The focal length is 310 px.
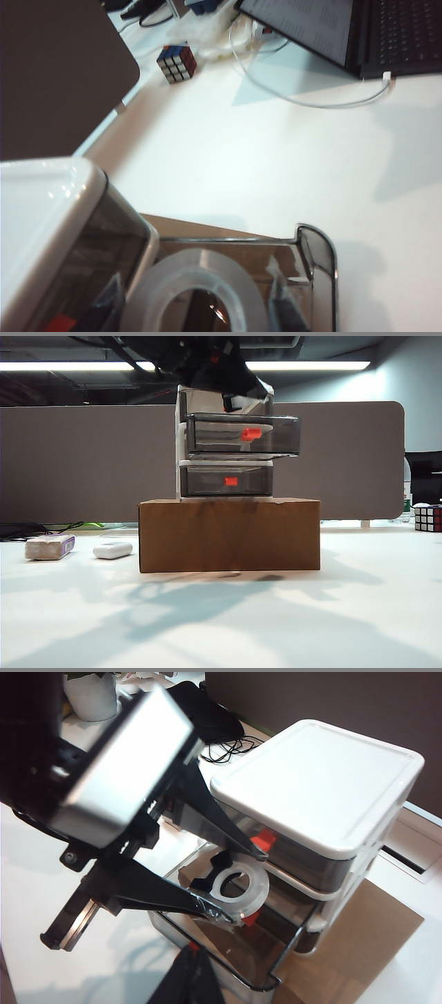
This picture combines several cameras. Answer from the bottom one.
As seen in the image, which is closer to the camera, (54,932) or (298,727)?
(54,932)

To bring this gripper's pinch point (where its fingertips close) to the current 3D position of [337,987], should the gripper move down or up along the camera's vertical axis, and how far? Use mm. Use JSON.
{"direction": "down", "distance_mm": 105}

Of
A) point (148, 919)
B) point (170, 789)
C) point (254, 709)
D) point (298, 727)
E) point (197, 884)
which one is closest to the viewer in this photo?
point (170, 789)

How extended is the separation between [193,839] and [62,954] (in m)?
0.26

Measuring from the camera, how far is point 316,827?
0.23 m

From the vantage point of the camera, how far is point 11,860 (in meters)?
0.52

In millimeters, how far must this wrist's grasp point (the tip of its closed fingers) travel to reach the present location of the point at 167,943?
350

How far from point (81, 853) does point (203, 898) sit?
0.265ft

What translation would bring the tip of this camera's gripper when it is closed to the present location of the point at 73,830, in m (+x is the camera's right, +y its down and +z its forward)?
(-0.050, -0.040, 0.026)

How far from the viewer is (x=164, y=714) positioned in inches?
5.21

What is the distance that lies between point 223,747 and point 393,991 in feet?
2.02

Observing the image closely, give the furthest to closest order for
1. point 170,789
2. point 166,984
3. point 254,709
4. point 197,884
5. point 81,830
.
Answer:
point 254,709
point 197,884
point 170,789
point 81,830
point 166,984

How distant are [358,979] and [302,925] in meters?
0.09

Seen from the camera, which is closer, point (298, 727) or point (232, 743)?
point (298, 727)

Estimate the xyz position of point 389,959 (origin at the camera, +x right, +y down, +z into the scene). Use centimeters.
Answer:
(16.6, 12.3, 31.9)

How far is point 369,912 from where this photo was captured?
35.4 centimetres

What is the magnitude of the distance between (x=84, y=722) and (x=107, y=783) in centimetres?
90.2

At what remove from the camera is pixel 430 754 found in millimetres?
534

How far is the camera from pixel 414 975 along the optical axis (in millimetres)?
395

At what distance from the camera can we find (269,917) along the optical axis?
312 millimetres

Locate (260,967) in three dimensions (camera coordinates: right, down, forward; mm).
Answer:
(36, 131, 316)

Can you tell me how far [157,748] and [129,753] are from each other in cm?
1.3

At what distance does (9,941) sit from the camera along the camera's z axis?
42.2 cm

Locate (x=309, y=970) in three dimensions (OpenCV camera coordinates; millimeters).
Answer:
(82, 131, 309)

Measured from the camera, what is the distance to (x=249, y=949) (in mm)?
329

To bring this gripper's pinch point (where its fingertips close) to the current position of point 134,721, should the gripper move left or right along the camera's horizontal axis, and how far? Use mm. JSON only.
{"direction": "left", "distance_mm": 27}

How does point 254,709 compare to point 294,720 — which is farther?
point 254,709
